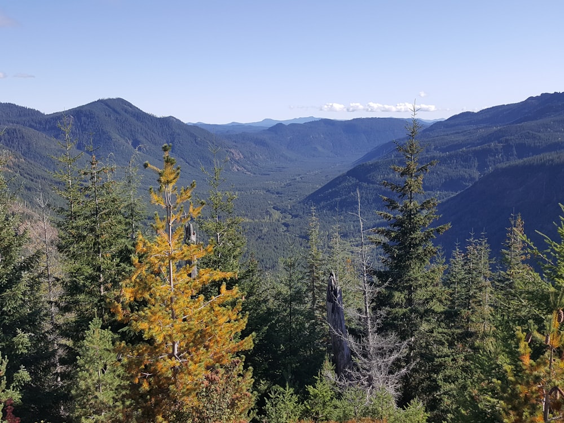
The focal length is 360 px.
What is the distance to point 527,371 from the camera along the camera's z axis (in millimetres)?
6066

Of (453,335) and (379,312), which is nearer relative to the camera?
(379,312)

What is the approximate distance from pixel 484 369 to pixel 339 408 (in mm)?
5733

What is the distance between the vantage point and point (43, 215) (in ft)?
67.6

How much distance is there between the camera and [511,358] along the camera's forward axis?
321 inches

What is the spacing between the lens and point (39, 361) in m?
17.9

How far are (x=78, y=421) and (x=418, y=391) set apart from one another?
14139mm

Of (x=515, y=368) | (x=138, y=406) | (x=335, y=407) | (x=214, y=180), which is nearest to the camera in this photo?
(x=515, y=368)

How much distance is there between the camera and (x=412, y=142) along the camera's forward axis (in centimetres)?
1769

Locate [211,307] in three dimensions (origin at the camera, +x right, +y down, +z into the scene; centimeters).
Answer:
(-221, 303, 1145)

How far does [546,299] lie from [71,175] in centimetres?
1846

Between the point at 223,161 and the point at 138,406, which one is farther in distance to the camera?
the point at 223,161

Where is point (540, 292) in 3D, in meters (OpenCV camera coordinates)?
(6.11, 1.92, 8.62)

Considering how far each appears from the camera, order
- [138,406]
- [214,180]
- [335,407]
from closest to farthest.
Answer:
[138,406] → [335,407] → [214,180]

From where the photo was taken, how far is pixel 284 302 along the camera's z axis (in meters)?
20.4

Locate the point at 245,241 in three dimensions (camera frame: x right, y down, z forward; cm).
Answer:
(-214, 174, 2144)

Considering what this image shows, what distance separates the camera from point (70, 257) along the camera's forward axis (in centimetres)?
1598

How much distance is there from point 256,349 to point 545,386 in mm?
15685

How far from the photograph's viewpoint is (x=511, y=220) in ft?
100

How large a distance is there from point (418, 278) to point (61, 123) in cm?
2040

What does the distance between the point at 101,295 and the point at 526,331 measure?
15.4m

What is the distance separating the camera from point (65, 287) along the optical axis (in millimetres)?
15891

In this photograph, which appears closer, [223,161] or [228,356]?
[228,356]
